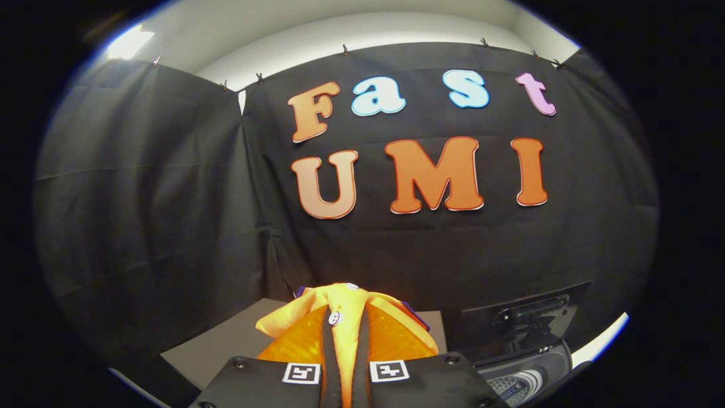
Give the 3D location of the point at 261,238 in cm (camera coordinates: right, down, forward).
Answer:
(-50.9, 19.7, 98.1)

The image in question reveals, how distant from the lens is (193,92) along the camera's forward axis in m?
0.624

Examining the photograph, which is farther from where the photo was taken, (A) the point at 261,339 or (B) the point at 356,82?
(B) the point at 356,82

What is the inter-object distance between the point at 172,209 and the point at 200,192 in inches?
6.66

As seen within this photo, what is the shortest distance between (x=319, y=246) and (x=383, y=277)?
34.5 centimetres

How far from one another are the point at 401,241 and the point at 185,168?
96.8 cm

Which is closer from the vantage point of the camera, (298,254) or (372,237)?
(372,237)

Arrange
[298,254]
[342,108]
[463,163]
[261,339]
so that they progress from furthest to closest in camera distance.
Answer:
[298,254], [342,108], [463,163], [261,339]

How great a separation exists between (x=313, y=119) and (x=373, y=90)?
33.1 cm

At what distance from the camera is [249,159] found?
99.8 centimetres

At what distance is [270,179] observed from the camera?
3.344 feet

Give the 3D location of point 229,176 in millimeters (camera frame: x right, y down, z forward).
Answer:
(-625, -160, 865)

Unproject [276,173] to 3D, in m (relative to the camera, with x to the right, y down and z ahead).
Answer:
(-0.435, -0.182, 1.014)

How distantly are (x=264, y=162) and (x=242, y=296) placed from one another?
2.597ft

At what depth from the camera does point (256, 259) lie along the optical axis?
0.922 meters

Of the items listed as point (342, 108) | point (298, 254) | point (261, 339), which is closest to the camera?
point (261, 339)

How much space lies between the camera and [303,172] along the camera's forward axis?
956 millimetres

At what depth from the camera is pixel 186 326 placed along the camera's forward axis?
48.0 cm

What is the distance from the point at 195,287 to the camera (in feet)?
1.946

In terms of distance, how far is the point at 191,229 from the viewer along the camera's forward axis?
635mm

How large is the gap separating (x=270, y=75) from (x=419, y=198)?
47.04 inches

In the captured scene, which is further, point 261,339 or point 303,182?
point 303,182

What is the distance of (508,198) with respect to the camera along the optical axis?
748 millimetres
